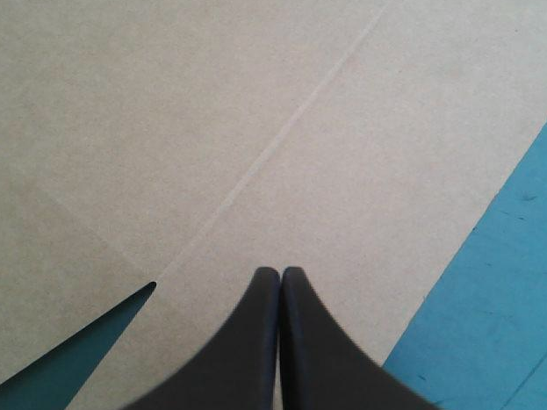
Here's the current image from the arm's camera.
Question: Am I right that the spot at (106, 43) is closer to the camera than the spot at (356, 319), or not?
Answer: nope

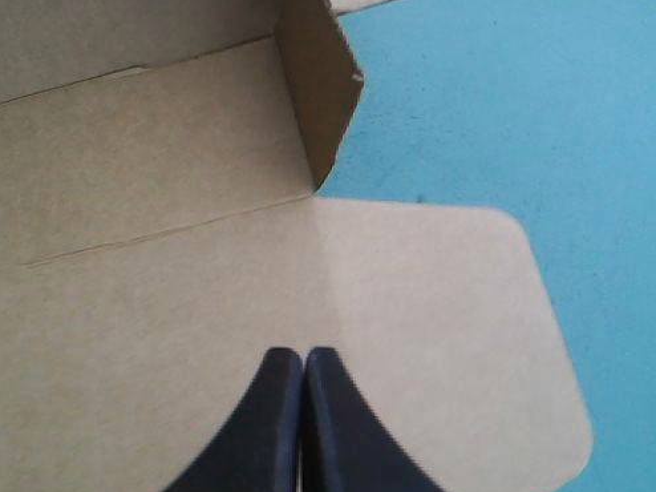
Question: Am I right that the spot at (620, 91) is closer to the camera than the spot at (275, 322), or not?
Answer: nope

